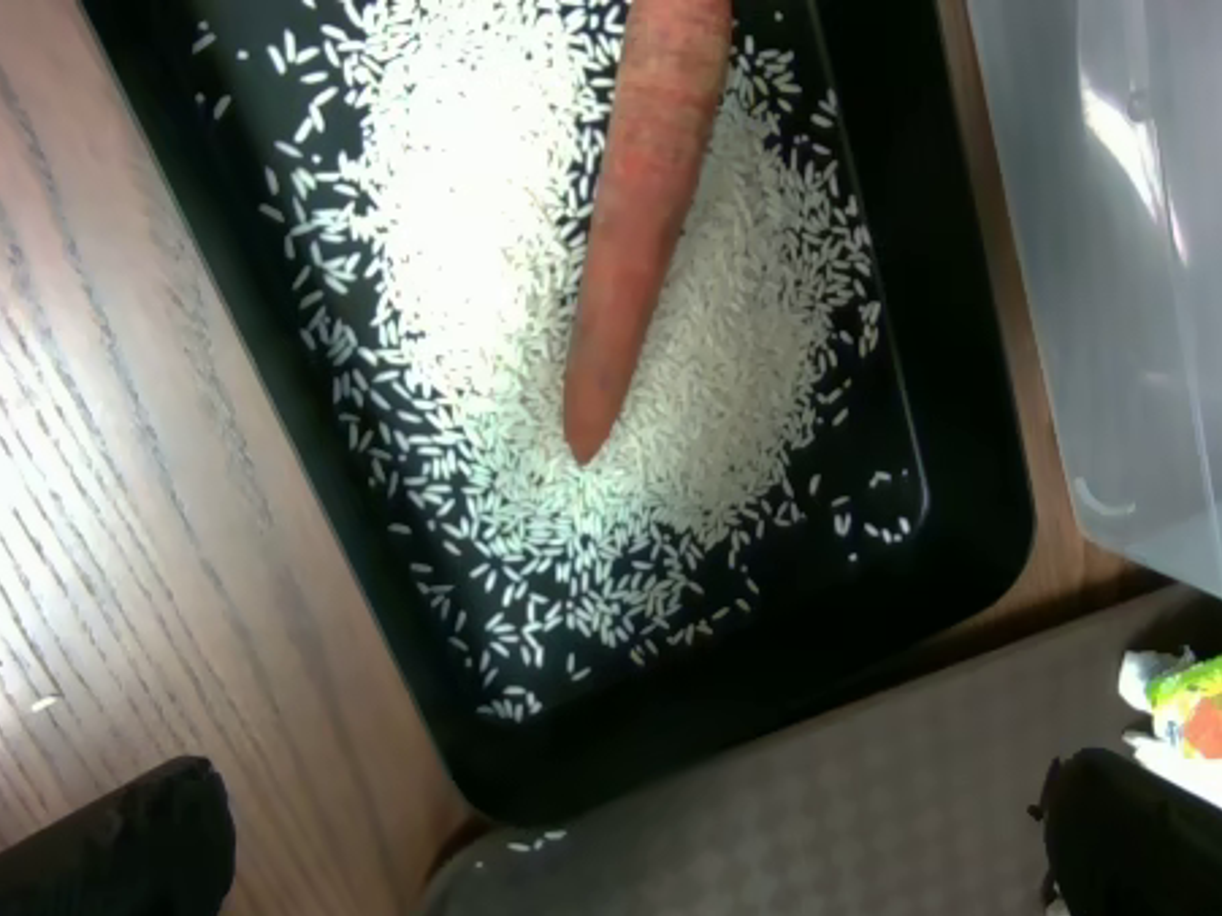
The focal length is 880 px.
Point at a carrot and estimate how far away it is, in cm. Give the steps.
Pixel: (670, 79)
Edges: (595, 220), (677, 236)
Size in the image = √((677 - 595)² + (236 - 220)²) = 84 px
Actual size ≈ 2.2 cm
Depth = focal length · actual size / size in the image = 880 · 2.2 / 84 = 23.0 cm
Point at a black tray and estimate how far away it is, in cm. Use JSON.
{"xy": [822, 649], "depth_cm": 28.8}
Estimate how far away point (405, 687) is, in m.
0.253
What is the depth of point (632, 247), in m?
0.232
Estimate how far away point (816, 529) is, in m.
0.291
